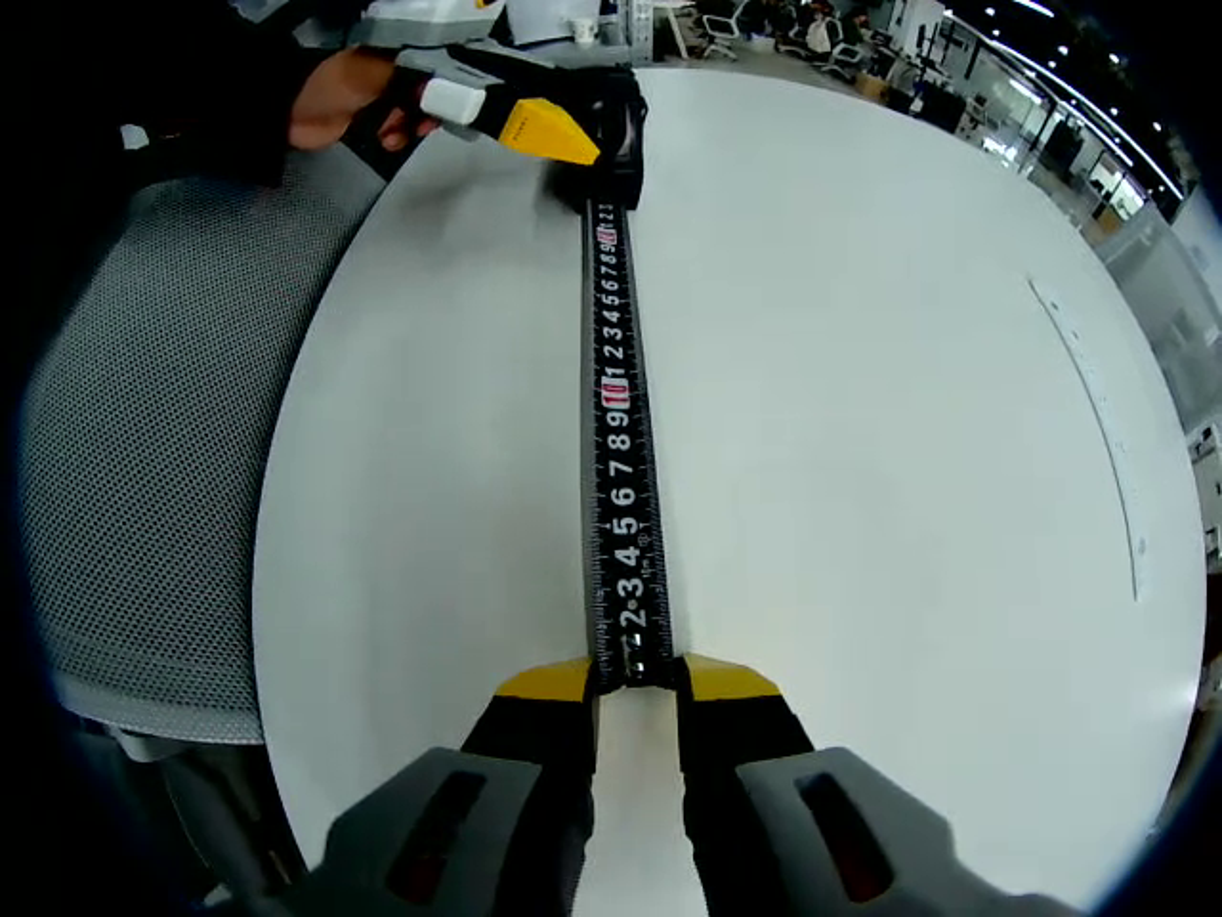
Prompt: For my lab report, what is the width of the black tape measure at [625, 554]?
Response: 2.2 centimeters.

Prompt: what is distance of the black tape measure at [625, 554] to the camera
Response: 12.5 centimeters.

